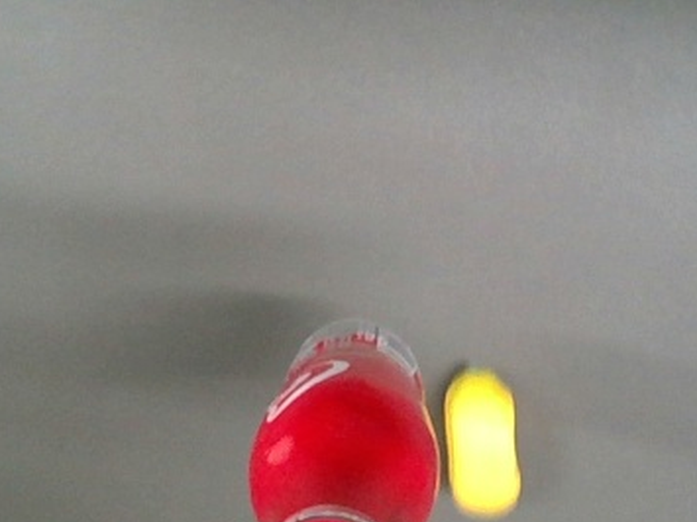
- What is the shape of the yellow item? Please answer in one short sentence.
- It is elongated with rounded ends.
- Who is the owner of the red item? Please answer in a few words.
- Cannot be determined from the photo.
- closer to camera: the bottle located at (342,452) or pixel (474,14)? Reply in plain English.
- Weighing the bottle located at (342,452) against pixel (474,14) for camera distance, the nearer is the bottle located at (342,452).
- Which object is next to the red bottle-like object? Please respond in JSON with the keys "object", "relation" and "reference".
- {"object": "yellow object", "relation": "next to", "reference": "red bottle-like object"}
